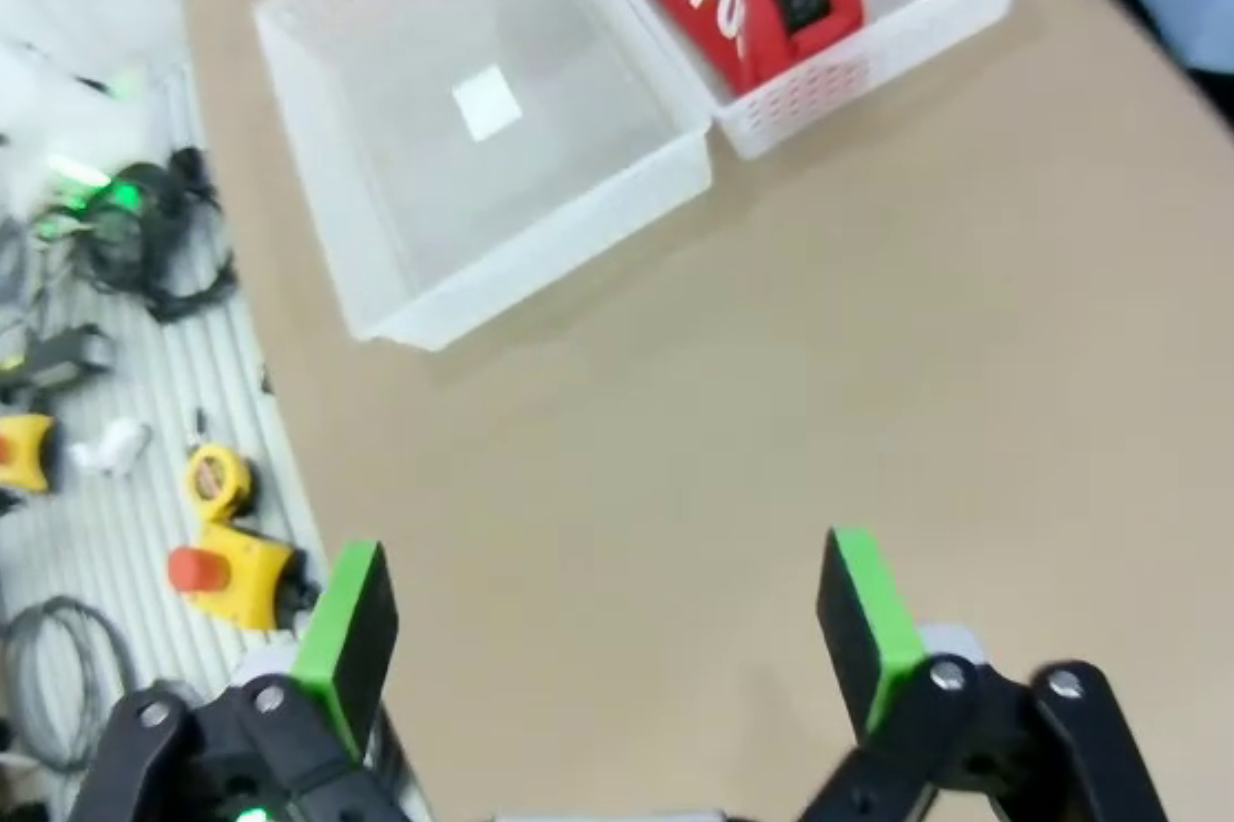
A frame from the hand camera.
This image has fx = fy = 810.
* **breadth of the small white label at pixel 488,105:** 35 millimeters
